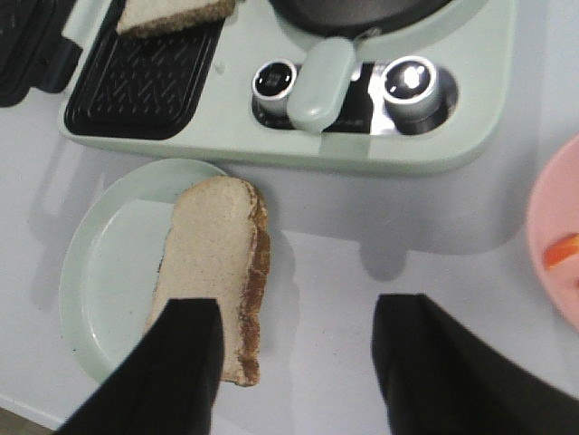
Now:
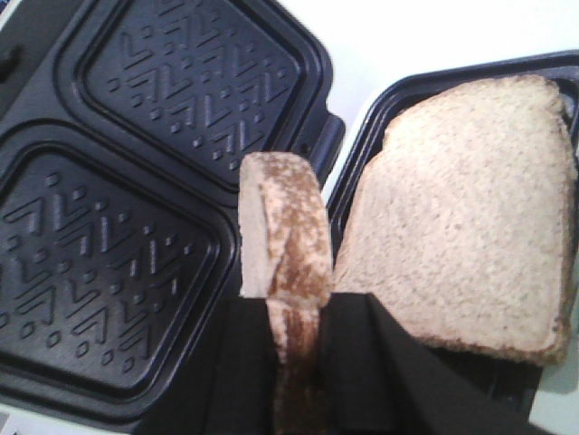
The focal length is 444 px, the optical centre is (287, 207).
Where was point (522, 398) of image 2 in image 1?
[219, 24]
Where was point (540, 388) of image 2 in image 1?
[226, 18]
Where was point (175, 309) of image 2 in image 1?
[22, 30]
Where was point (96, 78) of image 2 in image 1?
out of view
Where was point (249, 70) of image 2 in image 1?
out of view
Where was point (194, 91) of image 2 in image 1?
out of view
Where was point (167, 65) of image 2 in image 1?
out of view
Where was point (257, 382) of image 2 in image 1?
on the gripper
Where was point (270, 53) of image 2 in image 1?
out of view
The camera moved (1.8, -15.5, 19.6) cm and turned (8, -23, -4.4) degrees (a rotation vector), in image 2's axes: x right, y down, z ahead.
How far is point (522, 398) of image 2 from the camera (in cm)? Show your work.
Same point in image 1: (219, 24)
Lens distortion: small
With the camera's turn undone = (219, 24) rotated by (-8, 23, 4.4) degrees = (411, 92)
Disparity in y = 92 - 398 = -306 px
Pixels from centre = 92 - 207 = -115 px
Depth = (focal length × move down - pixels from centre × move ahead) / disparity = (444 × (-15.5) - (-115) × 19.6) / (-306) = (-6882 - (-2254)) / (-306) = -4628 / (-306) = 15.1 cm
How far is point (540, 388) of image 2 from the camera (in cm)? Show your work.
Same point in image 1: (226, 18)
Lens distortion: small
With the camera's turn undone = (226, 18) rotated by (-8, 23, 4.4) degrees = (419, 86)
Disparity in y = 86 - 388 = -302 px
Pixels from centre = 86 - 207 = -121 px
Depth = (focal length × move down - pixels from centre × move ahead) / disparity = (444 × (-15.5) - (-121) × 19.6) / (-302) = (-6882 - (-2371.6)) / (-302) = -4510.4 / (-302) = 14.9 cm
